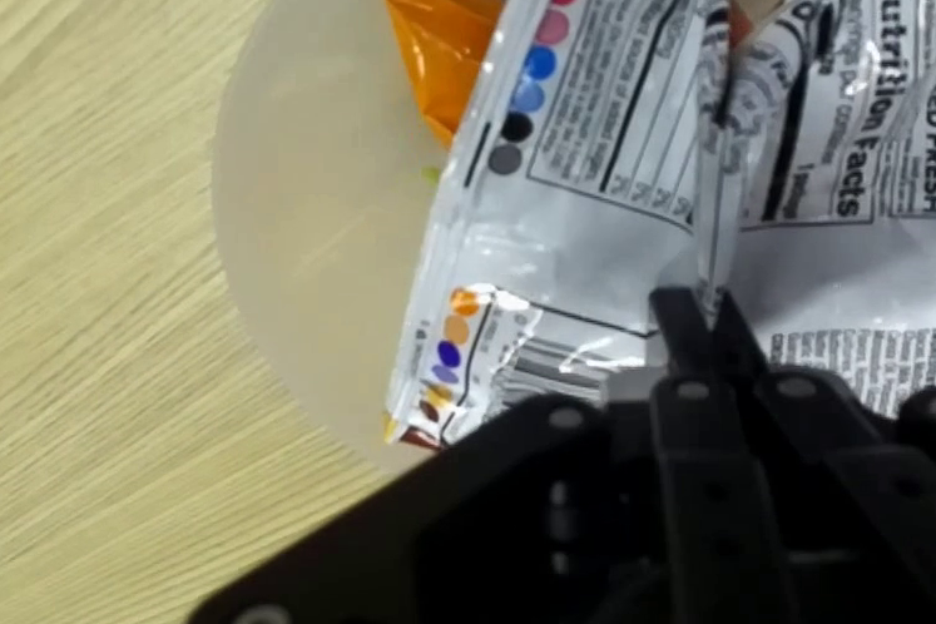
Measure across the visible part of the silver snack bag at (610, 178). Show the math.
Physical size ~ 4.7 cm
Endpoints: (455, 140), (710, 203)
Size in pixels = sqrt((710 - 455)**2 + (203 - 140)**2) = 263 px
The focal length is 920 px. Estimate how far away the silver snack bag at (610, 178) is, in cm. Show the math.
Depth = focal length * physical size / size in pixels = 920 * 4.7 / 263 = 16.4 cm
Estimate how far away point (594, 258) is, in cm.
17.1
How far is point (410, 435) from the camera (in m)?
0.187
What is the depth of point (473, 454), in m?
0.114
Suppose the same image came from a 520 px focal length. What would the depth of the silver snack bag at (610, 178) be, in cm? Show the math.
Depth = focal length * physical size / size in pixels = 520 * 4.7 / 263 = 9.3 cm
